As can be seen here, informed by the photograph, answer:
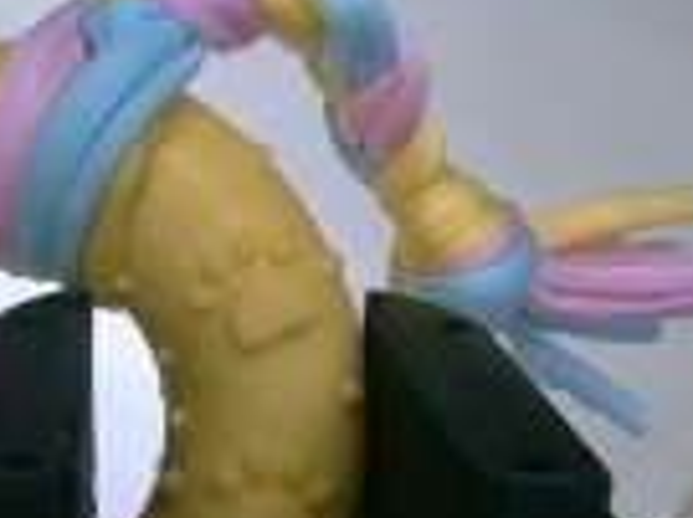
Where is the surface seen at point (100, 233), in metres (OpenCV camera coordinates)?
(-0.022, -0.002, 0.096)

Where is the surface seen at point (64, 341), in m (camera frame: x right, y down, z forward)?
(-0.023, 0.007, 0.088)

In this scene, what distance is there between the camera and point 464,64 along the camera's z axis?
250 millimetres

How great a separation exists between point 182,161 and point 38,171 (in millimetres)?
12

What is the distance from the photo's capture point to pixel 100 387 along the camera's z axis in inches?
11.53

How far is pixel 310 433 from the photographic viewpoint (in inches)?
3.67

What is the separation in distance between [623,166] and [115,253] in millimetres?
164

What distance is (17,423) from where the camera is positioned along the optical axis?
0.247 feet

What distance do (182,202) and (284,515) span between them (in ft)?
0.09

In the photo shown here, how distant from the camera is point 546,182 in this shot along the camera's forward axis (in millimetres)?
256

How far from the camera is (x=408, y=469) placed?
0.289 feet

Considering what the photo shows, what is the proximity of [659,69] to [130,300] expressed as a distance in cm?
15.3

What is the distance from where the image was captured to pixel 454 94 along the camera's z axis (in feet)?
0.84

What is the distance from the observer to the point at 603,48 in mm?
230

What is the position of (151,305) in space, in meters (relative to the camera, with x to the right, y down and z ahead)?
(-0.017, 0.004, 0.097)

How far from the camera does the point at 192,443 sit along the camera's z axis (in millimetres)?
93
